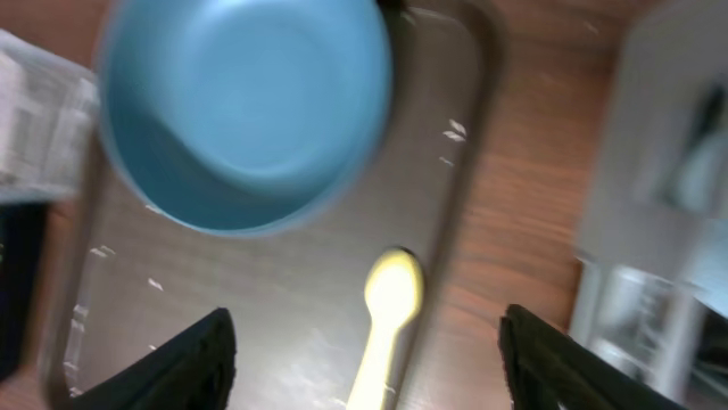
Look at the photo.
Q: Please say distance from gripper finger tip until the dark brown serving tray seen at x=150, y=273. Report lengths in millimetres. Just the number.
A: 273
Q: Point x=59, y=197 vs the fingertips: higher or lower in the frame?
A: higher
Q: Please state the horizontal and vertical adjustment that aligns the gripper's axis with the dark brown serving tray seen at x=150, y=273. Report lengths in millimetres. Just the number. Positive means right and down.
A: [-175, 108]
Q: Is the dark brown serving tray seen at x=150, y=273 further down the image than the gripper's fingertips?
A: no
